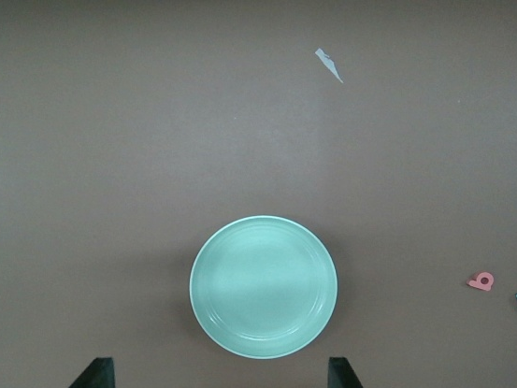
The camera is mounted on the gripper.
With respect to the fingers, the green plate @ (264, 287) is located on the right.
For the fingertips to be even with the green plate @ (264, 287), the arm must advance 33.5 centimetres.
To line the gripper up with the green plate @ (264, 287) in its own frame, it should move 3.6 centimetres right and 4.9 centimetres down.
